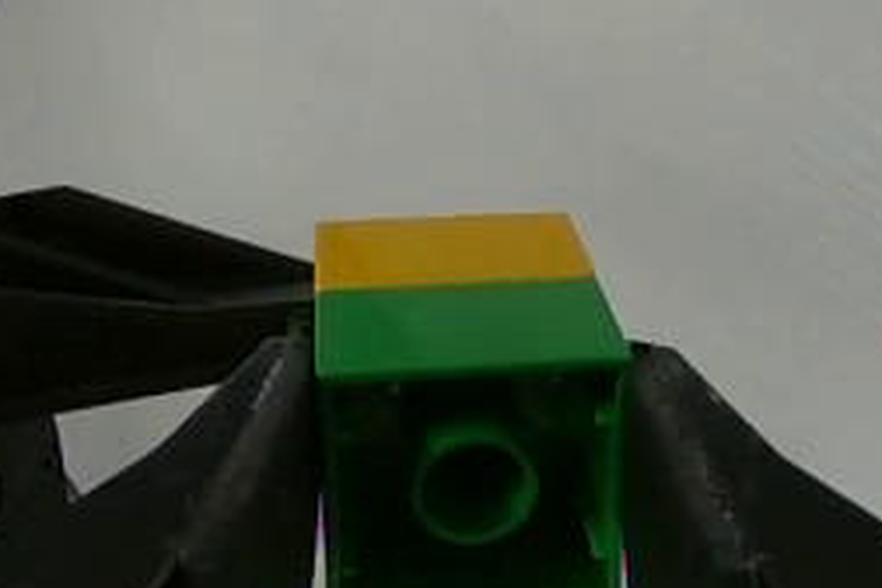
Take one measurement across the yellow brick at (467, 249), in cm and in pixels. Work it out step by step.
Actual size ≈ 3.1 cm
Edge pixels: (315, 257), (580, 244)
Size in the image = √((580 − 315)² + (257 − 244)²) = 265 px
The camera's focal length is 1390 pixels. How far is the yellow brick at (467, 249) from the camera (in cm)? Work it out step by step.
Distance = focal length × actual size ÷ size in the image = 1390 × 3.1 ÷ 265 = 16.3 cm
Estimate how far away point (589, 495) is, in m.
0.142
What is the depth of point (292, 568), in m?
0.120
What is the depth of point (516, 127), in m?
0.451
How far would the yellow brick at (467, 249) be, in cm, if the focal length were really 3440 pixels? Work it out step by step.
Distance = focal length × actual size ÷ size in the image = 3440 × 3.1 ÷ 265 = 40.2 cm
